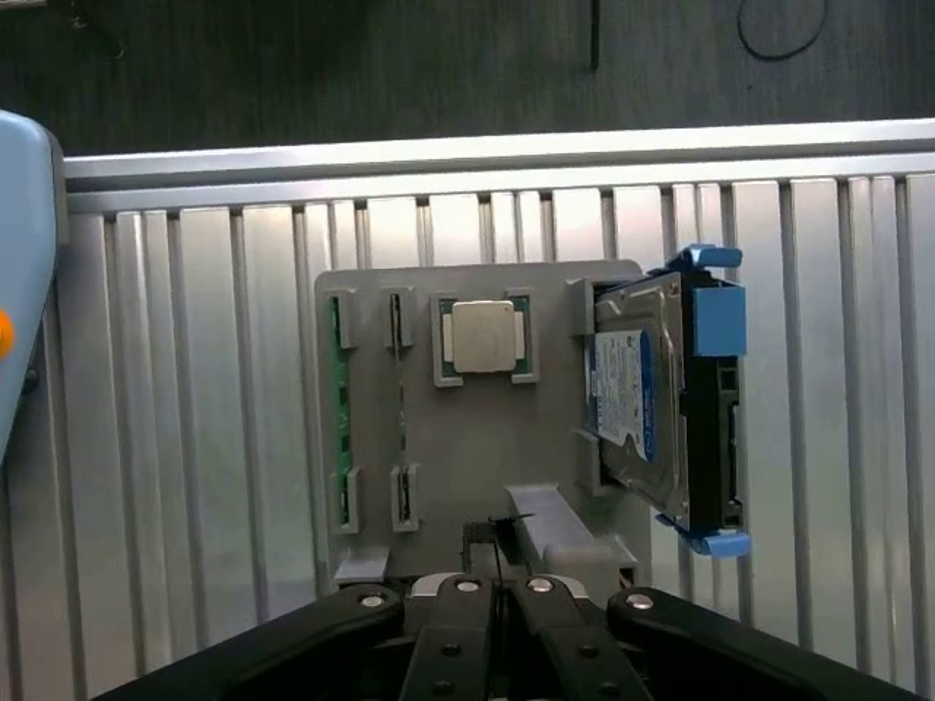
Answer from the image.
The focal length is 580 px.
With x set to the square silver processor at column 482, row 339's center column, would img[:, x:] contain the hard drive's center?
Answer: yes
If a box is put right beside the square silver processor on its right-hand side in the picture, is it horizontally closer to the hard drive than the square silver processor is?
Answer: yes
